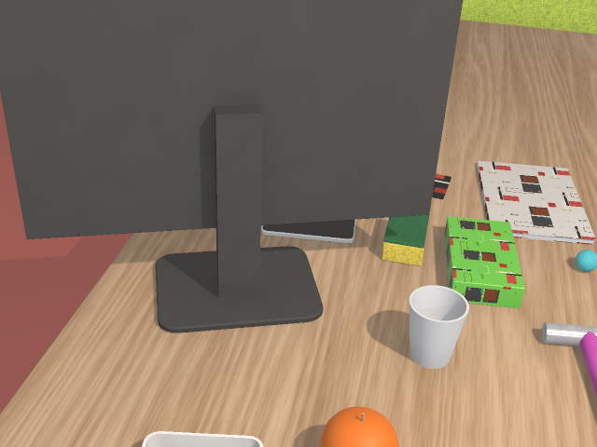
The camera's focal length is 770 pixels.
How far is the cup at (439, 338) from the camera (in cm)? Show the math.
Physical size ≈ 10.1 cm
Edges: (439, 286), (439, 368)
Size in the image = 368 - 286 = 82 px
Depth = focal length · physical size / size in the image = 770 · 10.1 / 82 = 94.8 cm
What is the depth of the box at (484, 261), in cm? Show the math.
Physical size ≈ 10.1 cm
Edges: (446, 258), (519, 265)
Size in the image = √((519 - 446)² + (265 - 258)²) = 73 px
Depth = focal length · physical size / size in the image = 770 · 10.1 / 73 = 106.5 cm
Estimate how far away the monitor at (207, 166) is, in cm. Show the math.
Physical size ≈ 53.0 cm
Edges: (13, 166), (436, 166)
Size in the image = 436 - 13 = 423 px
Depth = focal length · physical size / size in the image = 770 · 53.0 / 423 = 96.5 cm
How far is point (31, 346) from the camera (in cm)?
212.5
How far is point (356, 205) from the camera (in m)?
1.027
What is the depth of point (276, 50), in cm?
89.1
